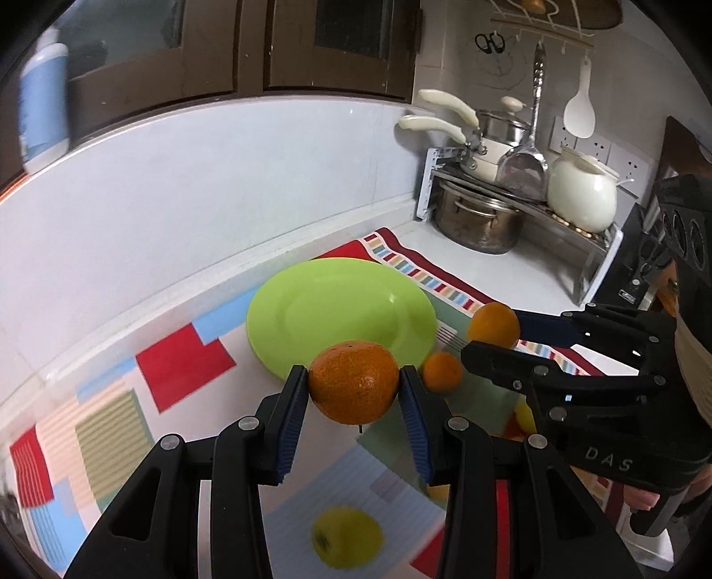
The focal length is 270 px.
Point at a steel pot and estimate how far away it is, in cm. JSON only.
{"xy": [483, 224], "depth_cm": 45.6}
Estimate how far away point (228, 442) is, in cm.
6.6
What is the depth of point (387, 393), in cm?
10.8
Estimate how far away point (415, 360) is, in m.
0.273
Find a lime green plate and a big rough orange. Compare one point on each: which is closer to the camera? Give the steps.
Lime green plate: at (317, 304), depth ≈ 34.4 cm
Big rough orange: at (352, 377), depth ≈ 10.5 cm
Comparison: 10.5 < 34.4
Closer to the camera: big rough orange
